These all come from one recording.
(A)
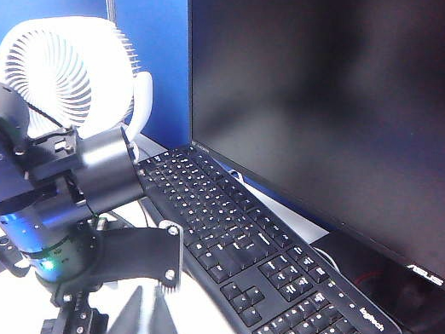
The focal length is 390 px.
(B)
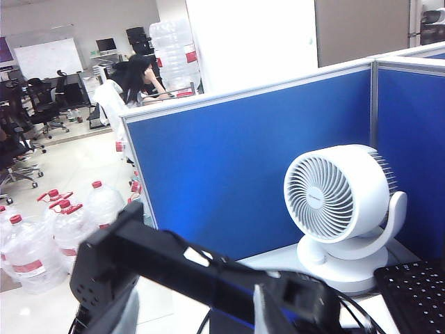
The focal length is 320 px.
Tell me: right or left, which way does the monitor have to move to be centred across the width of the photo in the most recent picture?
right

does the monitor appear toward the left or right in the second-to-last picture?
right

